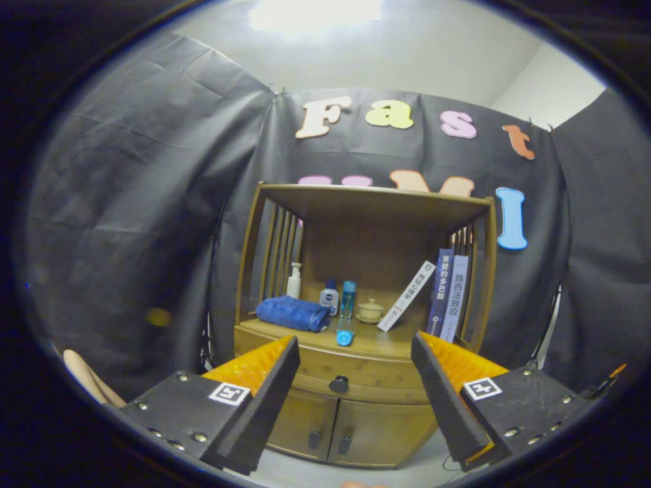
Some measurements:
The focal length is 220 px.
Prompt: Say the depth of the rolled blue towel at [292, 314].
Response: Along the camera's viewing axis, the rolled blue towel at [292, 314] is 514 millimeters out.

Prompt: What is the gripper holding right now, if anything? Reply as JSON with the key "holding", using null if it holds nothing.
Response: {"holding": null}

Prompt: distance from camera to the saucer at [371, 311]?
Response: The distance between the lens and the saucer at [371, 311] is 638 millimeters.

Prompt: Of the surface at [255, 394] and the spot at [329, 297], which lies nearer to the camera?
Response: The surface at [255, 394] and the spot at [329, 297] differ in depth, and the closer of them is the surface at [255, 394].

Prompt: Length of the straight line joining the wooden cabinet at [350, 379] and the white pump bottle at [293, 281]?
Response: The vector from the wooden cabinet at [350, 379] to the white pump bottle at [293, 281] has a length of 427 millimeters.

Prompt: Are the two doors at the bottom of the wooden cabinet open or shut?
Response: Shut

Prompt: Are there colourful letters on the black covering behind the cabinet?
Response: Yes, there are colourful letters on the black covering.

